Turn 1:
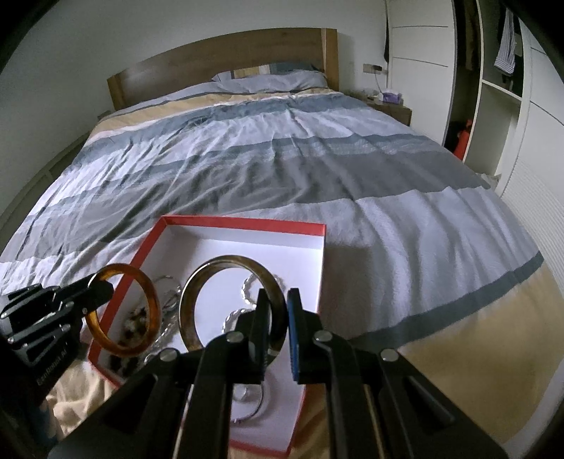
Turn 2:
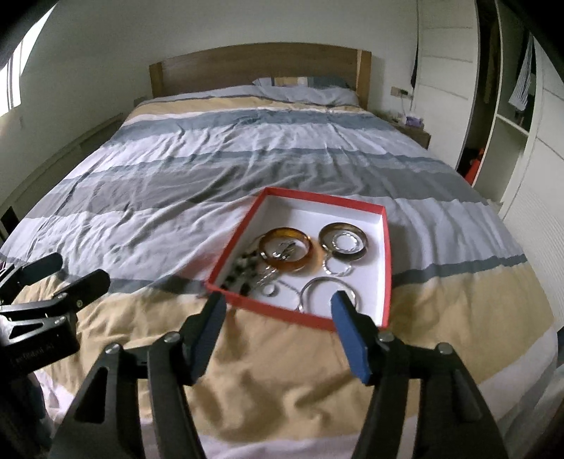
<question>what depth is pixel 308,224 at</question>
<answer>About 13.6 inches.</answer>
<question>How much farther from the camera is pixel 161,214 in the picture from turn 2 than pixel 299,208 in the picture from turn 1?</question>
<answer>3.2 inches.</answer>
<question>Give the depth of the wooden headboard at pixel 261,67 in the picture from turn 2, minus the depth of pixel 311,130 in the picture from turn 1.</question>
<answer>30.6 inches.</answer>
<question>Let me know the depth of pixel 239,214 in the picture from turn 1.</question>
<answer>About 11.3 inches.</answer>
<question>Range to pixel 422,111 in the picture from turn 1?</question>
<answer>About 42.4 inches.</answer>
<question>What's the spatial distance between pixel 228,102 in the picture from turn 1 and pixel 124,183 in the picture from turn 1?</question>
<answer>About 31.5 inches.</answer>
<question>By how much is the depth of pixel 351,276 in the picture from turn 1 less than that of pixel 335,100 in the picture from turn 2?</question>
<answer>39.8 inches.</answer>
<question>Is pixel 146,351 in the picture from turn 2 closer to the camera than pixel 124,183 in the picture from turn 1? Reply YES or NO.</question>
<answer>YES.</answer>
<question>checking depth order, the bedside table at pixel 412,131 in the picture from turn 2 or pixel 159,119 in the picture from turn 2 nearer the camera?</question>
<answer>Pixel 159,119 in the picture from turn 2.</answer>
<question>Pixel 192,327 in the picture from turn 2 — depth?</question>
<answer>About 3.1 inches.</answer>
